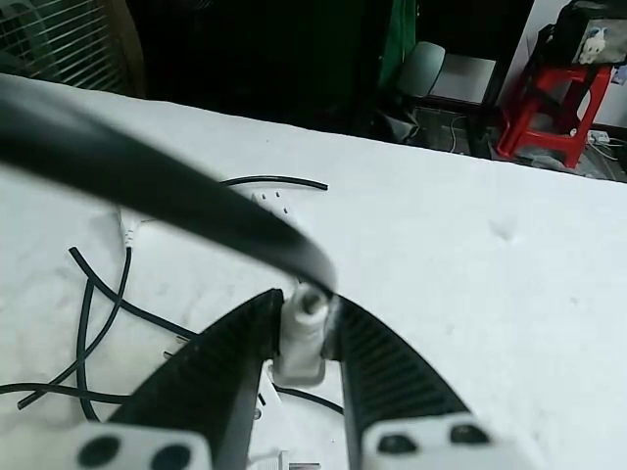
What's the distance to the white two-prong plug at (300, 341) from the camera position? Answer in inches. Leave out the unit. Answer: 4.8
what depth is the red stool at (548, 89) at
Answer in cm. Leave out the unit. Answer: 175.5
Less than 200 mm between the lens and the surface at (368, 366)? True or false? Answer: True.
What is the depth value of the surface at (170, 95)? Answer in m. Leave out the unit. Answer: 0.818
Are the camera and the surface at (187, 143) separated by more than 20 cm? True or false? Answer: True.
